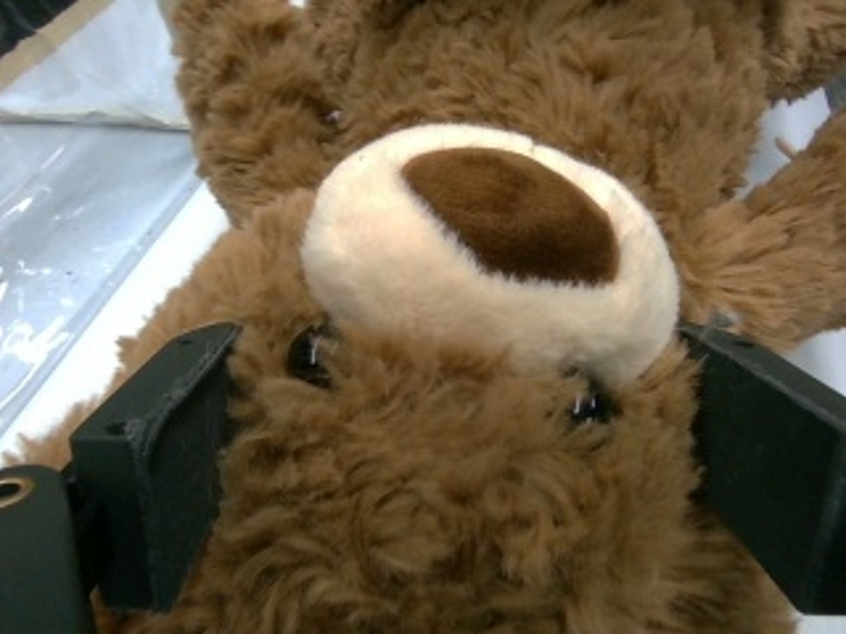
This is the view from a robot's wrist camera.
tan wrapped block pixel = Not in the image
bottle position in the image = No bottle visible
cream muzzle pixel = 413,281
